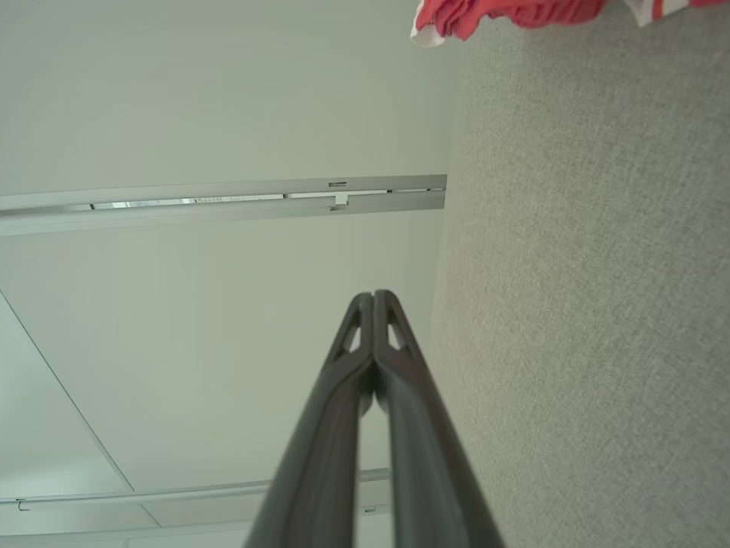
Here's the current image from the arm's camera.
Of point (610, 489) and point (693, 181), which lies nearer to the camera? point (693, 181)
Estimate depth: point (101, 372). about 882 millimeters
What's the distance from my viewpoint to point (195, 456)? about 1107 millimeters
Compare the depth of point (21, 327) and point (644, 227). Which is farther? point (21, 327)
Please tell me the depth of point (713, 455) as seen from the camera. about 131 millimeters
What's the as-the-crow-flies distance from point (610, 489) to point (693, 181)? about 146 millimeters
